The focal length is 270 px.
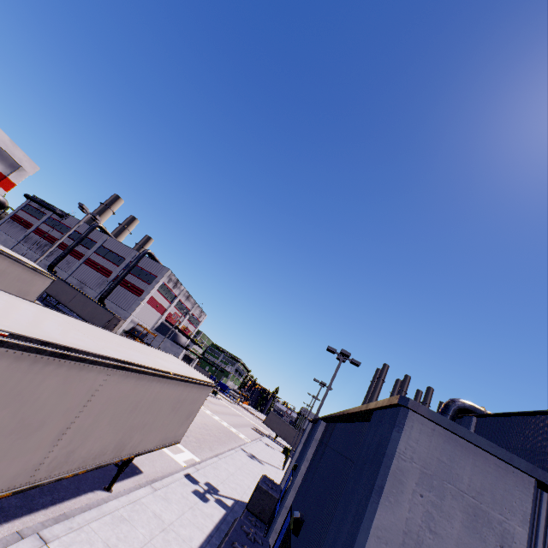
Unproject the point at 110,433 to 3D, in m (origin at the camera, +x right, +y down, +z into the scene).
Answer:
(-4.28, 4.19, 7.18)

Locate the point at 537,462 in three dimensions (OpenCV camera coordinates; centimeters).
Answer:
(1042, 747, 1084)

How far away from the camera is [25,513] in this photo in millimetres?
6246

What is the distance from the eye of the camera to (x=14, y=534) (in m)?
5.56

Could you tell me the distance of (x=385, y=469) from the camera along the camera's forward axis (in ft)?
6.84

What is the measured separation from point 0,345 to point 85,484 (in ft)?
24.2

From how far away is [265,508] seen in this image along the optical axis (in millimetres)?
10250

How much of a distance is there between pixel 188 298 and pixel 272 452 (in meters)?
35.5

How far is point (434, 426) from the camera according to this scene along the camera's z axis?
85.7 inches

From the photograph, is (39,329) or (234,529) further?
(234,529)

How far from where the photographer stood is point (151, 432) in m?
9.30

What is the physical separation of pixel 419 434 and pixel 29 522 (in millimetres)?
8775

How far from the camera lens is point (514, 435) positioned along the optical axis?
12586mm

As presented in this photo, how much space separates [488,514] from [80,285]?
198 feet

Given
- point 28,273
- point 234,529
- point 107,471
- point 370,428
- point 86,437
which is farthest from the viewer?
point 28,273

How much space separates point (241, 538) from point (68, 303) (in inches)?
1751

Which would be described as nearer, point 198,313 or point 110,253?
point 110,253

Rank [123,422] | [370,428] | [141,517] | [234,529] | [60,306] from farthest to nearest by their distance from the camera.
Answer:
[60,306] → [141,517] → [123,422] → [234,529] → [370,428]

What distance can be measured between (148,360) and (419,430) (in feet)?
26.5

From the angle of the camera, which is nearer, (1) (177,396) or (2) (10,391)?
(2) (10,391)

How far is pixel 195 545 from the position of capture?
27.6 feet

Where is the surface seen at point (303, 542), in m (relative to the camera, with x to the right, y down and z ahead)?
(0.48, 4.34, 4.43)

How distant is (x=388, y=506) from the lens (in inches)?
77.3
